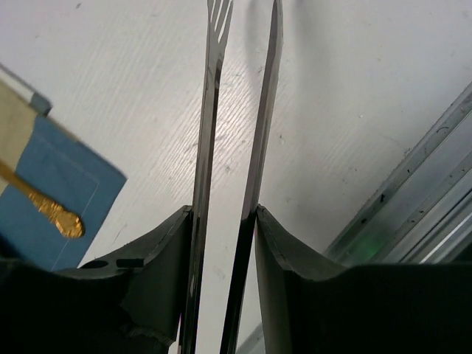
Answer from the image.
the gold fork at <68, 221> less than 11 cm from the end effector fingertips No.
